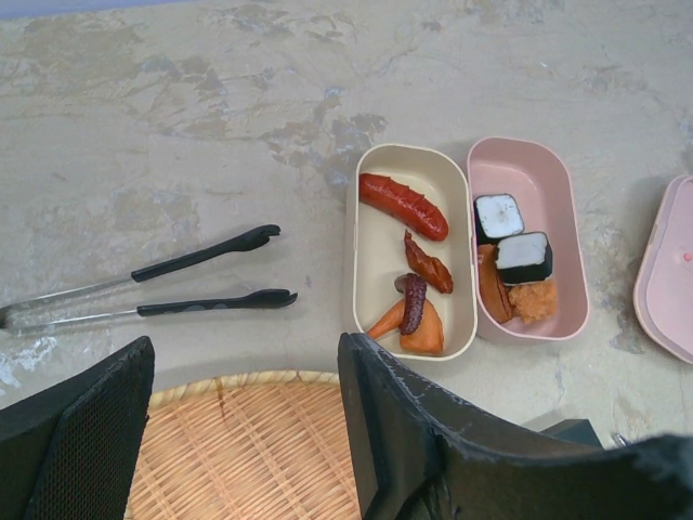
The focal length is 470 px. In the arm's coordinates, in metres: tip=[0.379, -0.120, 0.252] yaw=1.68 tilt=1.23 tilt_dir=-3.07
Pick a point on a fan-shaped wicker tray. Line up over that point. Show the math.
Fan-shaped wicker tray: pixel (246, 444)
Where the gripper would land: (238, 404)
Gap right in the picture ≈ 0.007 m
Gap up in the picture ≈ -0.028 m
Picture right, in the arm's axes = (cos(yaw), sin(yaw)) = (cos(1.68), sin(1.68)) = (-0.109, 0.994)
Picture up, in the arm's axes = (-sin(yaw), cos(yaw)) = (-0.994, -0.109)
Move = gap right × picture right + gap up × picture up = 0.007 × (-0.109, 0.994) + (-0.028) × (-0.994, -0.109) = (0.027, 0.010) m
New position = tip + move = (0.379, -0.120) + (0.027, 0.010) = (0.406, -0.110) m
Distance to move = √(0.027² + 0.010²) = 0.029 m
Lined up to begin with (within 0.02 m)? 0.029 ≥ 0.02, so no
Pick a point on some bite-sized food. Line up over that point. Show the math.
Bite-sized food: pixel (403, 205)
Where the gripper would land: (238, 404)
Gap right in the picture ≈ 0.140 m
Gap up in the picture ≈ 0.170 m
Picture right, in the arm's axes = (cos(yaw), sin(yaw)) = (cos(1.68), sin(1.68)) = (-0.109, 0.994)
Picture up, in the arm's axes = (-sin(yaw), cos(yaw)) = (-0.994, -0.109)
Move = gap right × picture right + gap up × picture up = 0.140 × (-0.109, 0.994) + 0.170 × (-0.994, -0.109) = (-0.184, 0.121) m
New position = tip + move = (0.379, -0.120) + (-0.184, 0.121) = (0.195, 0.001) m
Distance to move = √((-0.184)² + 0.121²) = 0.220 m
Lined up to begin with (within 0.02 m)? 0.220 ≥ 0.02, so no
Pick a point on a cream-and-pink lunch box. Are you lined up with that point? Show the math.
Cream-and-pink lunch box: pixel (378, 275)
Where the gripper would land: (238, 404)
Gap right in the picture ≈ 0.120 m
Gap up in the picture ≈ 0.112 m
Picture right, in the arm's axes = (cos(yaw), sin(yaw)) = (cos(1.68), sin(1.68)) = (-0.109, 0.994)
Picture up, in the arm's axes = (-sin(yaw), cos(yaw)) = (-0.994, -0.109)
Move = gap right × picture right + gap up × picture up = 0.120 × (-0.109, 0.994) + 0.112 × (-0.994, -0.109) = (-0.124, 0.107) m
New position = tip + move = (0.379, -0.120) + (-0.124, 0.107) = (0.255, -0.013) m
Distance to move = √((-0.124)² + 0.107²) = 0.164 m
Lined up (within 0.02 m)? 0.164 ≥ 0.02, so no
